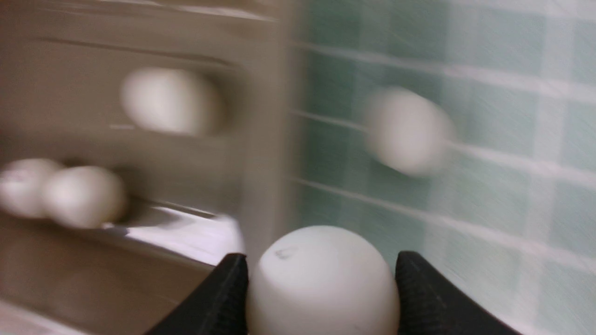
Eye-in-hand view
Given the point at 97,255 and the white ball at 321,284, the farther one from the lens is the point at 97,255.
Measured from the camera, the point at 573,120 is 206 millimeters away.
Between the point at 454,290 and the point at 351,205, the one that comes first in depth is the point at 454,290.
